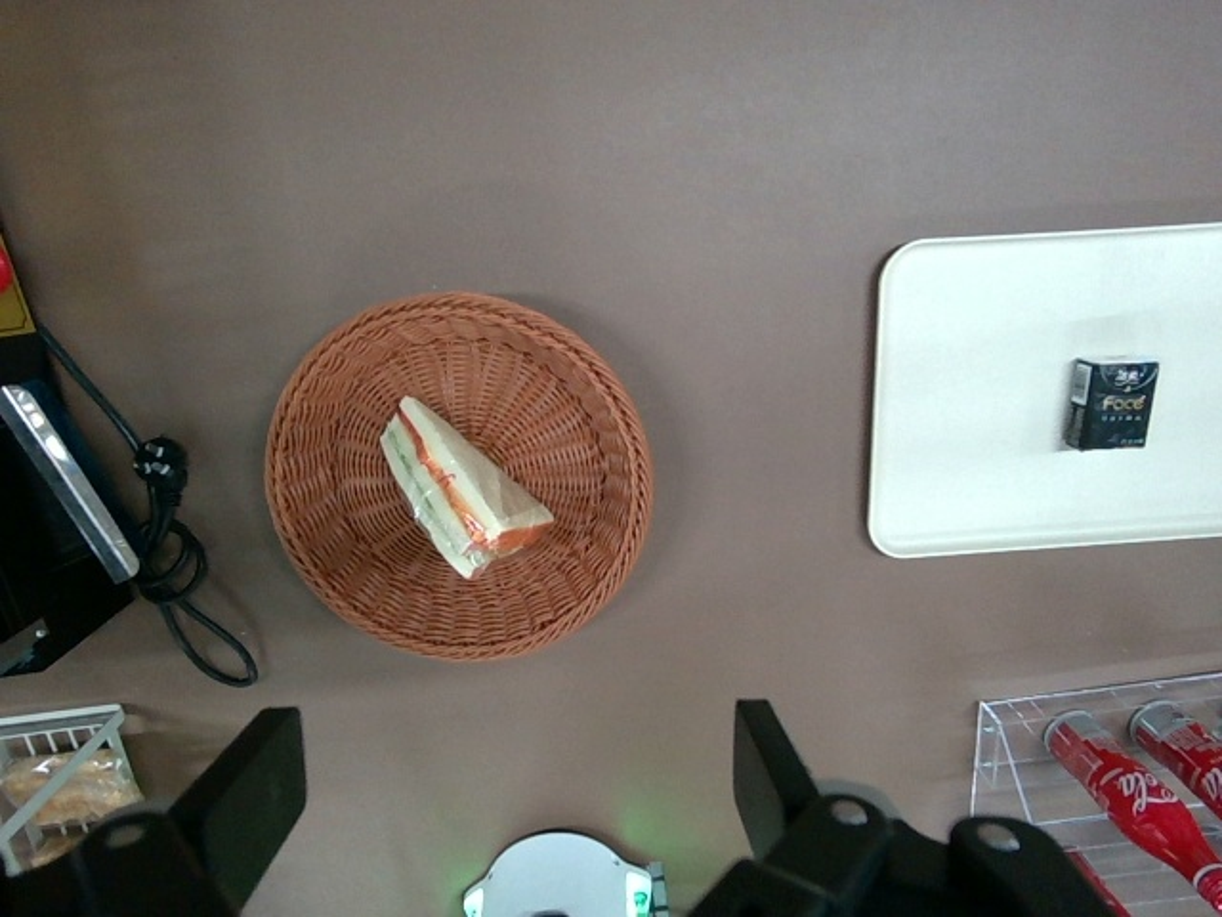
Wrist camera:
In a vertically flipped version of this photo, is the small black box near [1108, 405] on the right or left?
right
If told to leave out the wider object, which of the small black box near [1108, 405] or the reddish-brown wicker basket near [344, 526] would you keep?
the small black box
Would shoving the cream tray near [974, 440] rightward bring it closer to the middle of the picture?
no
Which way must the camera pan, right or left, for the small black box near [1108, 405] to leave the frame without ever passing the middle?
left
